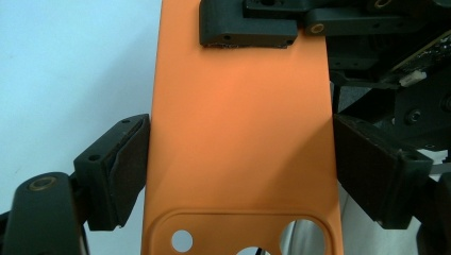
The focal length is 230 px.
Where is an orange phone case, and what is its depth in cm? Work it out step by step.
Position in the image: (241, 174)
Endpoints: (151, 127), (332, 127)
Size in pixels = 332 - 151 = 181 px
Real size: about 6.9 cm
Depth = focal length * real size / size in pixels = 230 * 6.9 / 181 = 8.8 cm
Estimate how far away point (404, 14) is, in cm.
9.0
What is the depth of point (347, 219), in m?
0.24
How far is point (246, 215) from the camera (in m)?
0.08
